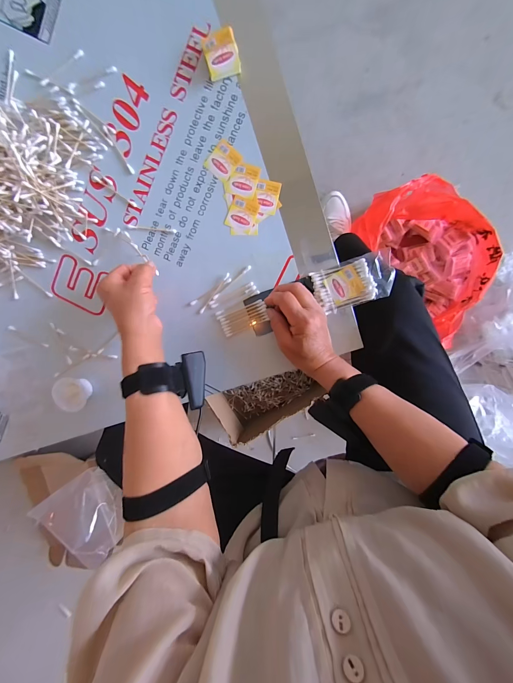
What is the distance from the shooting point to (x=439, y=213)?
0.632 meters

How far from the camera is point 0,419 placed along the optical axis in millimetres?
472

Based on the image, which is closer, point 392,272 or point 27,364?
point 392,272

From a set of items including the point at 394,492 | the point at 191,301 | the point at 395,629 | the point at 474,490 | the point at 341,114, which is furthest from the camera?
the point at 341,114

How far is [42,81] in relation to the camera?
0.387 metres

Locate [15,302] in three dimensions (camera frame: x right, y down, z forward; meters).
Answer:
(-0.386, -0.062, 0.444)

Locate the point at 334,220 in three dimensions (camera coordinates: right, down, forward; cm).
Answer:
(20.8, -32.5, 74.1)

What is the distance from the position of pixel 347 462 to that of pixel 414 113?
3.000ft

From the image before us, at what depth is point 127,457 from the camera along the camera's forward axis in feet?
0.939

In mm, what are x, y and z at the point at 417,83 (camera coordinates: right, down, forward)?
(428, -687, 736)

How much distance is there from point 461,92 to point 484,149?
0.519 feet

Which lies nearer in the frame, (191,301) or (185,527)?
(185,527)

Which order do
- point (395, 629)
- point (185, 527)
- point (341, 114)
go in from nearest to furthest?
point (395, 629) < point (185, 527) < point (341, 114)

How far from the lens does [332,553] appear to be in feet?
0.695

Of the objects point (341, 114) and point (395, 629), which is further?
point (341, 114)

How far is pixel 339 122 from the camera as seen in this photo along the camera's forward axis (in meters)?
0.764

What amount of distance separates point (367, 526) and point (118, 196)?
502 millimetres

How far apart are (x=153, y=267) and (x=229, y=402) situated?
0.596 meters

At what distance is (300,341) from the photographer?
35.0cm

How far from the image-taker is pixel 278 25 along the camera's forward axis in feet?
2.306

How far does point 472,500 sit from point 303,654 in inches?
6.37

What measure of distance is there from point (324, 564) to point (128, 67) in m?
0.612

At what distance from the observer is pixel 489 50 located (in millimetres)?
718
